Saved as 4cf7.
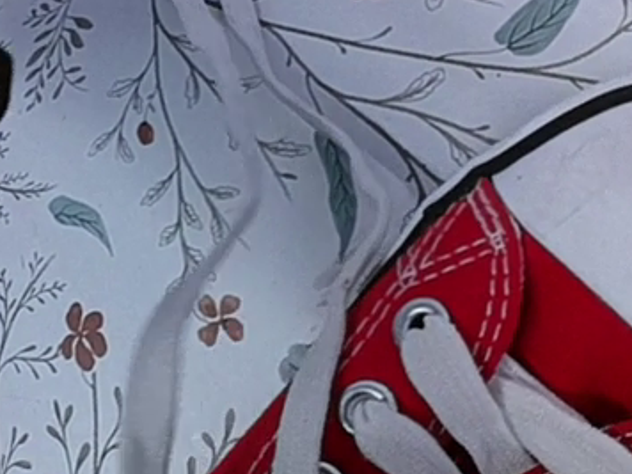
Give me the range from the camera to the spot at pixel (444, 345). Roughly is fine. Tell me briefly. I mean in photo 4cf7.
About 9 cm.

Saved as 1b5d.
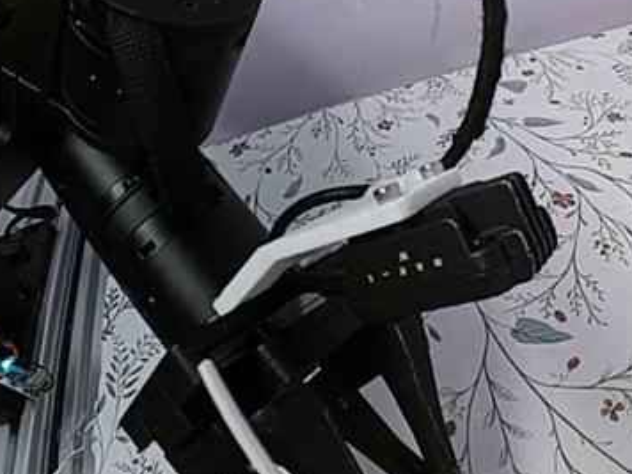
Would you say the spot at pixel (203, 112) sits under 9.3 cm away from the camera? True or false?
False

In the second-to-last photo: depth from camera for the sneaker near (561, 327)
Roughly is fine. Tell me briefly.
9 cm, roughly.

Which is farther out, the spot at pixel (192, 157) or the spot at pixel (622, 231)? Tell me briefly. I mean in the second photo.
The spot at pixel (622, 231) is deeper.

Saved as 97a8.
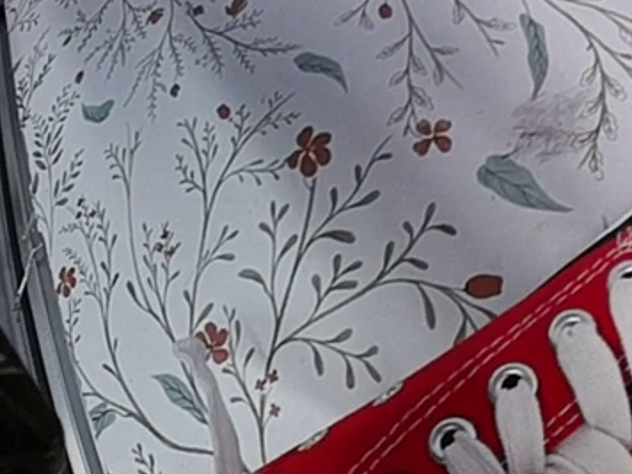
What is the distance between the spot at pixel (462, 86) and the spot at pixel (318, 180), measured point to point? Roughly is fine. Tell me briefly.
Approximately 6 cm.

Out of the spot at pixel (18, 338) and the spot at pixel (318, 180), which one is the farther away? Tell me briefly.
That would be the spot at pixel (18, 338).

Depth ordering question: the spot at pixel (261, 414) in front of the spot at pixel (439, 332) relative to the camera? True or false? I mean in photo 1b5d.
True

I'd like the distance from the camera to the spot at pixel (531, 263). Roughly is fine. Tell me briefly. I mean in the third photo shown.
I'd say 17 cm.

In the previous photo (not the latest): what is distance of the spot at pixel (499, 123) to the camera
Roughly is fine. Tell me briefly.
45 cm.

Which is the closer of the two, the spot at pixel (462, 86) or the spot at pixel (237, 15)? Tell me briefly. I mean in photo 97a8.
Looks like the spot at pixel (462, 86).

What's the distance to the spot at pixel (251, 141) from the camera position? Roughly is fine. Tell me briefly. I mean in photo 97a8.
Its depth is about 23 cm.

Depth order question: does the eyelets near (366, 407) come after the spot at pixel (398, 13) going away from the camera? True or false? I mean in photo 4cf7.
False

